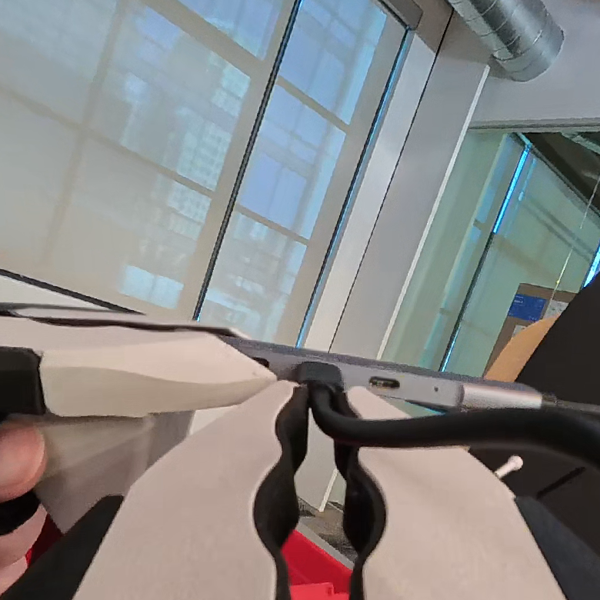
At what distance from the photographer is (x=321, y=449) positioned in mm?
3684

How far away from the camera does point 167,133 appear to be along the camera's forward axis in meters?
3.185

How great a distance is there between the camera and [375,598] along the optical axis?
0.072 m

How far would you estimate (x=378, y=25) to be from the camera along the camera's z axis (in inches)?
149.81

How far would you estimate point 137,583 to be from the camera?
76mm

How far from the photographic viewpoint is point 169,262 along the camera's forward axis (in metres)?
3.270

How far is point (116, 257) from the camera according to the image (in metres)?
3.098

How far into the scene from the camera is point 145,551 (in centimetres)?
8.1
